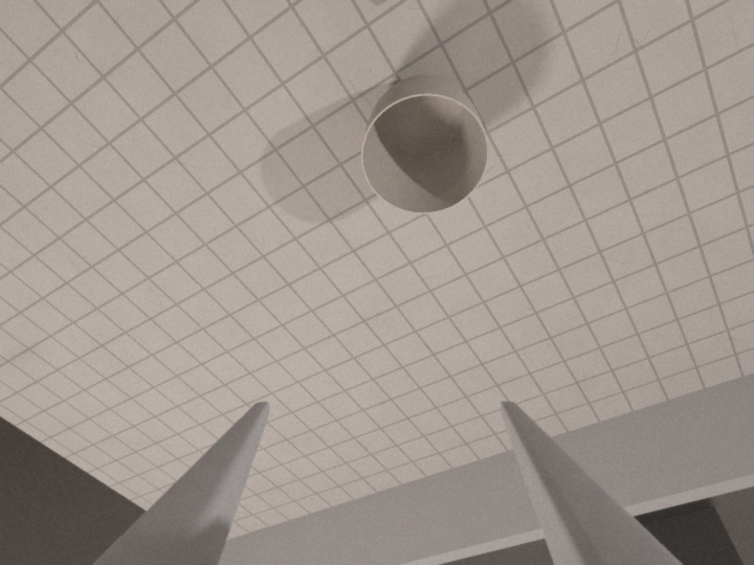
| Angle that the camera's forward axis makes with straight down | 37 deg |
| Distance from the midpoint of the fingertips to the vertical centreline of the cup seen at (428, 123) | 1.9 cm |
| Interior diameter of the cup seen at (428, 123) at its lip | 7.9 cm |
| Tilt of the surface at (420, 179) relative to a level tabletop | 81 deg |
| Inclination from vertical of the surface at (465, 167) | 5 deg |
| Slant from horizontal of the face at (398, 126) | 0 deg |
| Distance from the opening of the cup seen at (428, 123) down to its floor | 7.5 cm |
